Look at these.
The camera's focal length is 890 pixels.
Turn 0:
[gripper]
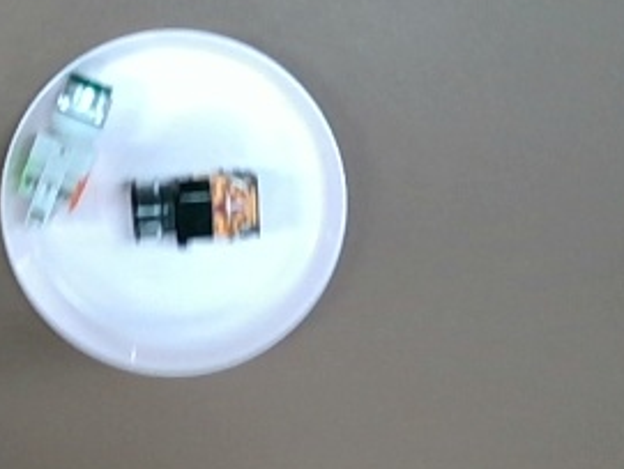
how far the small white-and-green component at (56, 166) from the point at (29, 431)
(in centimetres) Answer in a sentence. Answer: It's about 16.5 centimeters.
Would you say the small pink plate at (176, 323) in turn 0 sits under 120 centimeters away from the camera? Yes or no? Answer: Yes.
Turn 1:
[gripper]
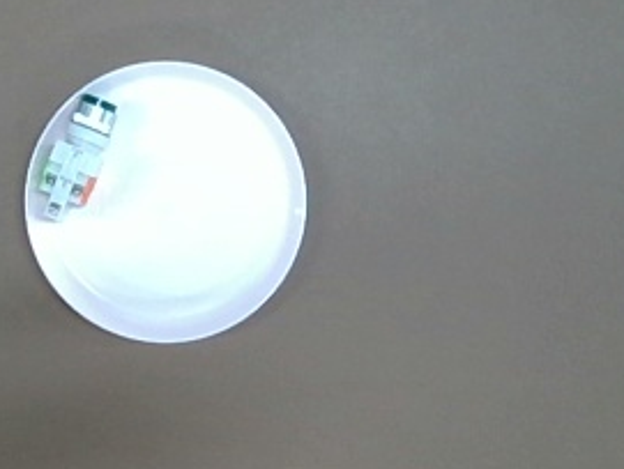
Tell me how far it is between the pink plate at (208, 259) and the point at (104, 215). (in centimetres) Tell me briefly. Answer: Straight line: 7.6 centimeters.
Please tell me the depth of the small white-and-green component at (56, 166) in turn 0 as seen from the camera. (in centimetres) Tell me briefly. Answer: Somewhere near 44.2 centimeters.
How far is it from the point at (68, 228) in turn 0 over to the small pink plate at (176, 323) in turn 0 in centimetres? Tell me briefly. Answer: Somewhere around 8.1 centimeters.
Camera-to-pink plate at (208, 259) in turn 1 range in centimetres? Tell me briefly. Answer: Somewhere near 60.0 centimeters.
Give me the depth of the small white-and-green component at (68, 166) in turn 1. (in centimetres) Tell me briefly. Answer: Estimated at 55.1 centimeters.
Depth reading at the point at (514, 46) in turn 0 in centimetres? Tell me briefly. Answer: 50.4 centimeters, roughly.
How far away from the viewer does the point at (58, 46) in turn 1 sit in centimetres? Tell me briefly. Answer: Approximately 58.1 centimeters.
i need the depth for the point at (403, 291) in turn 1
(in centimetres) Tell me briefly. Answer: Approximately 62.6 centimeters.
